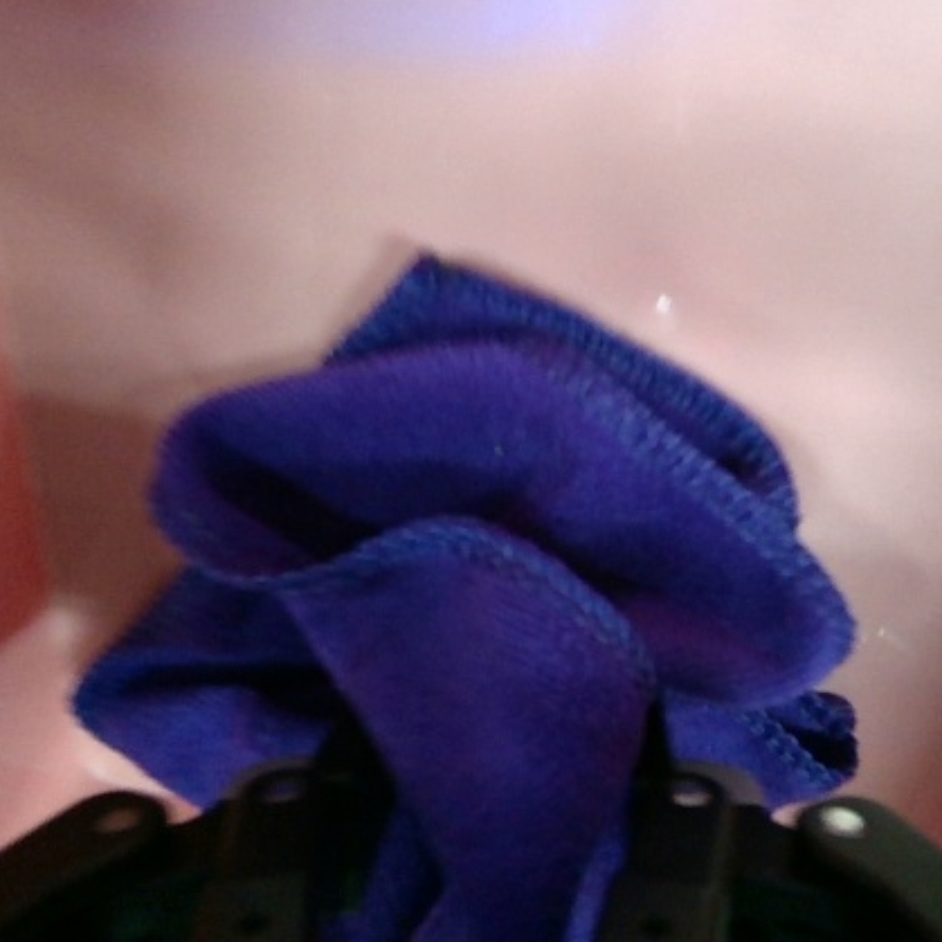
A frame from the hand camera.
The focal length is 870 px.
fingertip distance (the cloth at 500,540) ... 4.9 centimetres
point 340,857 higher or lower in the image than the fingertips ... lower
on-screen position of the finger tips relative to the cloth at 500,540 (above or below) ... below
